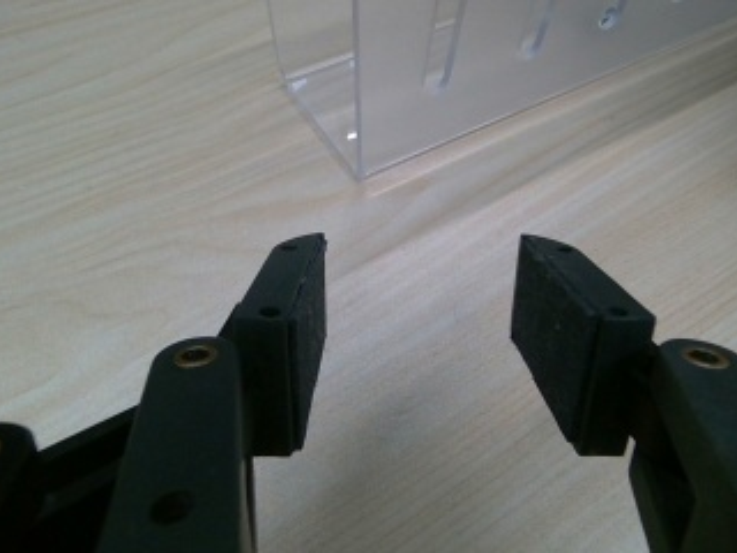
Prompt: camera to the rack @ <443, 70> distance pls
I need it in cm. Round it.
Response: 16 cm.

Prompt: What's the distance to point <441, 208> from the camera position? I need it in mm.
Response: 173 mm.

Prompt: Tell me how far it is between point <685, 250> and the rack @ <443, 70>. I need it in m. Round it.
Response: 0.10 m.

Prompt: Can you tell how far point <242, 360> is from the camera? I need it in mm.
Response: 79 mm.

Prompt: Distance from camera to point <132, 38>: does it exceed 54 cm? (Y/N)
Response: N.

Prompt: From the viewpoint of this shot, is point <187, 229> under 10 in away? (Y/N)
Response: Y.

